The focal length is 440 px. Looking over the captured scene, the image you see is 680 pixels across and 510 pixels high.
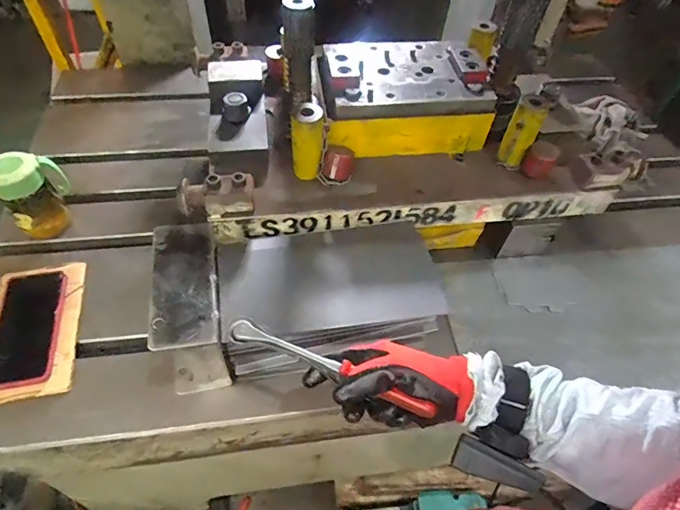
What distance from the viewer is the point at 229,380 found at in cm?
55.2

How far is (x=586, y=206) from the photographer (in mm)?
661

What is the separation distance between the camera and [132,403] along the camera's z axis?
0.557 m

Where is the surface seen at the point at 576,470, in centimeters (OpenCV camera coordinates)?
(20.3, 18.5, 38.0)

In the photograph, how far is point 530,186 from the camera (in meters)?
0.647

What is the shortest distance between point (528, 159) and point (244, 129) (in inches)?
16.40

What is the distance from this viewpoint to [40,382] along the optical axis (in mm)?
550

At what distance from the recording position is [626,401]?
362 mm

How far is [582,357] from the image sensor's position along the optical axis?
620mm

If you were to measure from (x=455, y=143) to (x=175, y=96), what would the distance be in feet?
2.070

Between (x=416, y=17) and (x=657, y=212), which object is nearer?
(x=657, y=212)

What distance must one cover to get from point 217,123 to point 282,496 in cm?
115.2

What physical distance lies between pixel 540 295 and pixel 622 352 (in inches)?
5.19

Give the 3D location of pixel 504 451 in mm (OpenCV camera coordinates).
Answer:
(135, 162, 363)

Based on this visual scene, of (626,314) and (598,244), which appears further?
(598,244)

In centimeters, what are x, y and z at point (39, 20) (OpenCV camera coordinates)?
(-69.3, -54.3, 102.0)

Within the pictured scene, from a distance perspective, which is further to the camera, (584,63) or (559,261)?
(584,63)

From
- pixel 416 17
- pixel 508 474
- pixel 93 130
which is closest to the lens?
pixel 508 474

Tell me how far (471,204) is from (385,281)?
0.174m

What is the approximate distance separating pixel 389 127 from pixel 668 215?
1.910ft

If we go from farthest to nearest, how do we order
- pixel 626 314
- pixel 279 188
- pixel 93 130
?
pixel 93 130 > pixel 626 314 > pixel 279 188

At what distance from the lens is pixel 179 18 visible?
94.8 cm

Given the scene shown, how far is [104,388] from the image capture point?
1.866 feet
